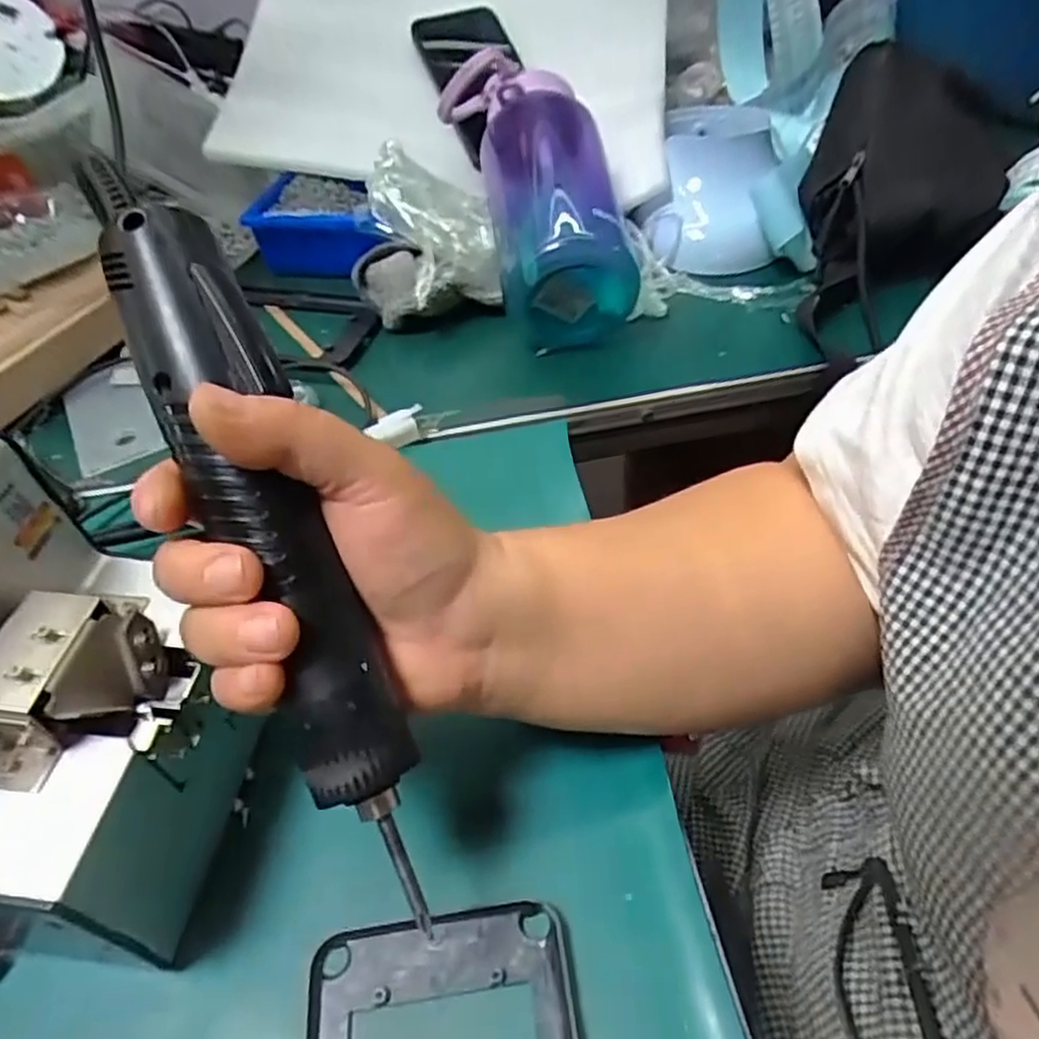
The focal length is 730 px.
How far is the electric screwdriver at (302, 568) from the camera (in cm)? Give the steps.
Opposite edges: (132, 191), (429, 936)
Actual size parallel to the image plane ≈ 25.3 cm
Size in pixels = √((429 - 132)² + (936 - 191)²) = 802 px
Depth = focal length · actual size / size in pixels = 730 · 25.3 / 802 = 23.0 cm
